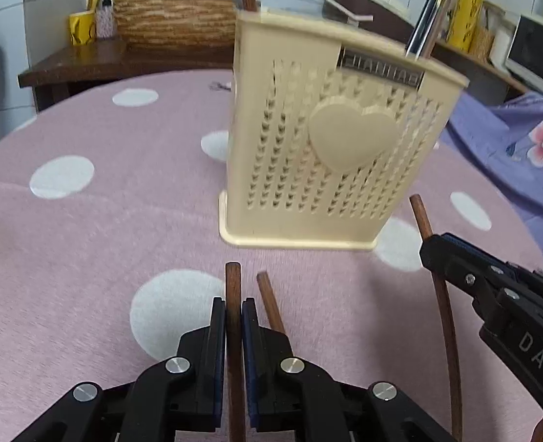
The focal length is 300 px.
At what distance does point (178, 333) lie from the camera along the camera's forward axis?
6.31 inches

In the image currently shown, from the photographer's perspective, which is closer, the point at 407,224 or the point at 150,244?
the point at 150,244

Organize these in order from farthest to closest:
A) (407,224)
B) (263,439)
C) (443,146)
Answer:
(443,146), (407,224), (263,439)

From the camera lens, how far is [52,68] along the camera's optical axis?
483 millimetres

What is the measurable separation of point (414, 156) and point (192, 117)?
0.27 m

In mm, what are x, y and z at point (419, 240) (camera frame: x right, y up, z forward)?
(144, -18, 267)

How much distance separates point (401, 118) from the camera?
0.516 feet

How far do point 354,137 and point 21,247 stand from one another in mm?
246

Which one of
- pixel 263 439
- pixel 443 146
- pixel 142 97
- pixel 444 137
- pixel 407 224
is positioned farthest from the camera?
pixel 444 137

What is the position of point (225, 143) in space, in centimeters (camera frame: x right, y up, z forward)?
(-4.9, 8.5, 32.0)

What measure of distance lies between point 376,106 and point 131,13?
2.062ft

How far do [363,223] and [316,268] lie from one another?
5.0 cm

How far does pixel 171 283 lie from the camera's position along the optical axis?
0.18 m

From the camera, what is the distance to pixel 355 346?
177mm

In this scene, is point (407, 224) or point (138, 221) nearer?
point (138, 221)

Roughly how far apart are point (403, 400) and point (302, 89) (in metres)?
0.14

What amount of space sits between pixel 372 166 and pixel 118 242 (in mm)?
183

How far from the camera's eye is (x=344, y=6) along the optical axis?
2.322ft

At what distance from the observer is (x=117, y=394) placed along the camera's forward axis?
0.211 ft

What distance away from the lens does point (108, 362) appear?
5.34 inches

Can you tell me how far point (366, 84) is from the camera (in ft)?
0.46

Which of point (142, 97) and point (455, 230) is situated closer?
point (455, 230)

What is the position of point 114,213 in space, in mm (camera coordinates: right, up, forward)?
(-123, 6, 215)
